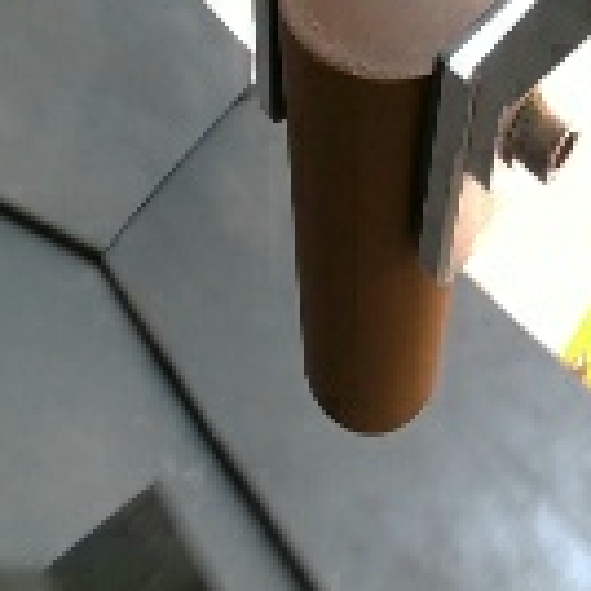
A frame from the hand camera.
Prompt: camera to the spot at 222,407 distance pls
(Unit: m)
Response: 0.399 m

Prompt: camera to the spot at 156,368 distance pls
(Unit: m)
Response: 0.427 m

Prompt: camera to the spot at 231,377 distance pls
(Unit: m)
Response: 0.413 m

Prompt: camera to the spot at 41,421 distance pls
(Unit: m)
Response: 0.295 m

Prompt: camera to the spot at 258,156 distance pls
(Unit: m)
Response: 0.561 m

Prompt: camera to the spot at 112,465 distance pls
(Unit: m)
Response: 0.307 m

